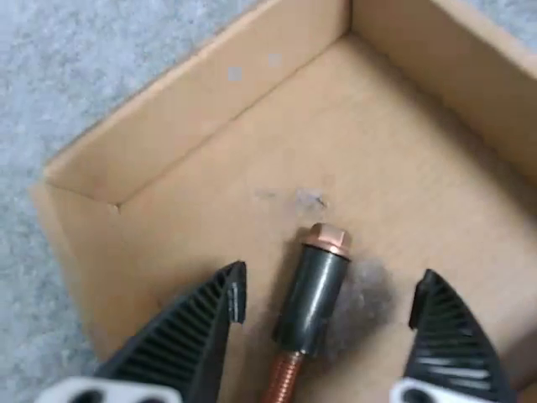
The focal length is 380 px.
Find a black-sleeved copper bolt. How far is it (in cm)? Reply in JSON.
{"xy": [299, 333], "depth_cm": 12.6}
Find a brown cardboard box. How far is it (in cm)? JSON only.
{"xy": [370, 102], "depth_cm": 16.3}
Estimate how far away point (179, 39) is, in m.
0.202
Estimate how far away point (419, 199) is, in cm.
14.5
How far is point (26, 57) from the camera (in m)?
0.227
